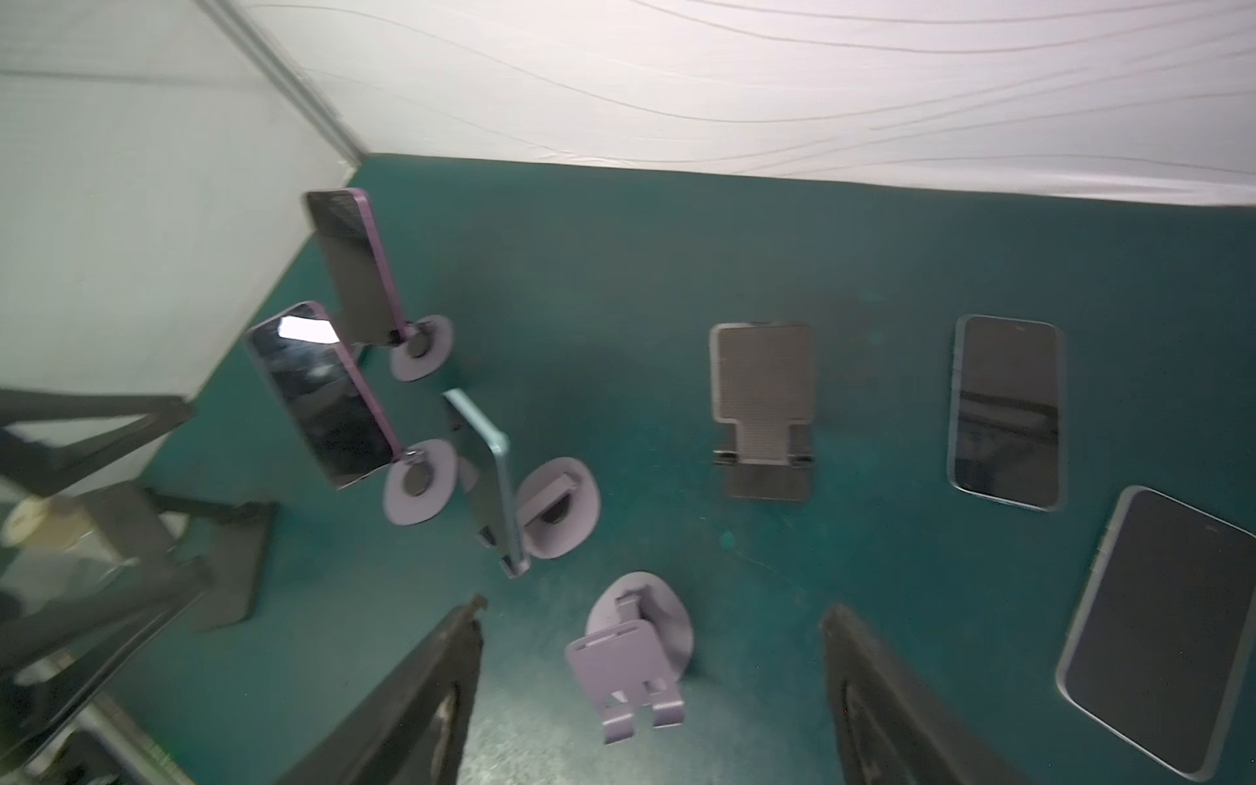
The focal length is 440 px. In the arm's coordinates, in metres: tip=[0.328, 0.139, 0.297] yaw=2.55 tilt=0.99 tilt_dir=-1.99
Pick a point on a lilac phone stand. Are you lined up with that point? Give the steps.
Lilac phone stand: pixel (630, 658)
Where the gripper would land if lowered straight down: (737, 632)
Error right in the picture ~ -0.064 m
Error up in the picture ~ -0.014 m
Picture right, in the arm's axes = (cos(yaw), sin(yaw)) = (cos(2.55), sin(2.55)) = (-0.830, 0.558)
Picture up, in the arm's axes = (-sin(yaw), cos(yaw)) = (-0.558, -0.830)
Move = error right * picture right + error up * picture up = -0.064 * (-0.830, 0.558) + (-0.014) * (-0.558, -0.830) = (0.061, -0.024) m
New position = tip + move = (0.328, 0.139) + (0.061, -0.024) = (0.389, 0.115) m
Distance to move = sqrt(0.061**2 + (-0.024)**2) = 0.066 m
Lined up (within 0.02 m)? 0.066 >= 0.02, so no
